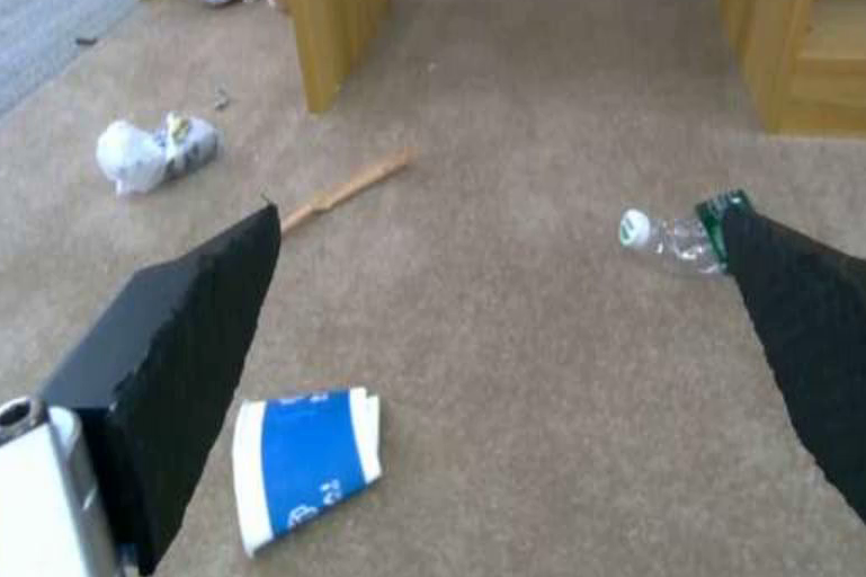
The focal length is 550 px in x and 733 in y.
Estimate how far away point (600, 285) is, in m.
0.592
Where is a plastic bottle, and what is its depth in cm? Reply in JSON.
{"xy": [667, 237], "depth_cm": 61.3}
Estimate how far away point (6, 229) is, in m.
0.726
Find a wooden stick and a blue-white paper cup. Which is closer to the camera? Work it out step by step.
Wooden stick: at (353, 188), depth: about 71.9 cm
Blue-white paper cup: at (306, 464), depth: about 45.7 cm
Depths: 45.7 < 71.9
Answer: blue-white paper cup
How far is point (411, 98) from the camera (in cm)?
87.1
